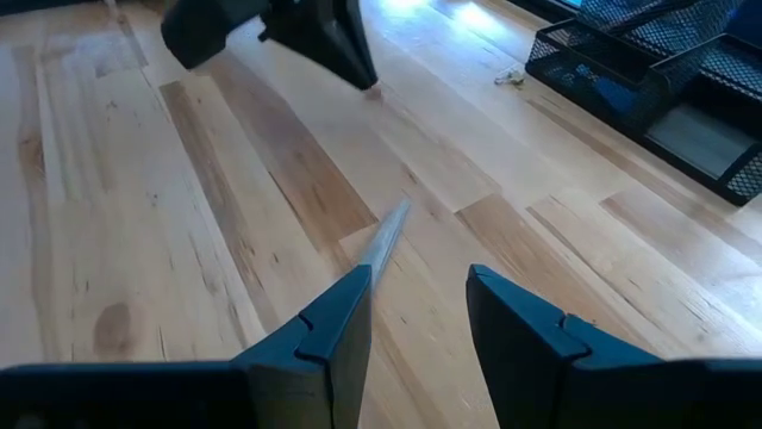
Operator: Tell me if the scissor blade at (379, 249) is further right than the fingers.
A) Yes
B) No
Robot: B
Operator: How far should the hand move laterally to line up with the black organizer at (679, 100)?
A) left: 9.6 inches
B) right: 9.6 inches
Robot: B
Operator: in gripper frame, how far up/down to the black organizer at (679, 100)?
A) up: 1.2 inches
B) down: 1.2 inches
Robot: A
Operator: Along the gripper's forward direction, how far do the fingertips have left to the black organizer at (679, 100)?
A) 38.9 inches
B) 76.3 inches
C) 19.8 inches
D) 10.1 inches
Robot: D
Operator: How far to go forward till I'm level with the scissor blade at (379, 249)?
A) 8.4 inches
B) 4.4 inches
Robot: B
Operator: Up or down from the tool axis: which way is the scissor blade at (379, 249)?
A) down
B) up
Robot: A
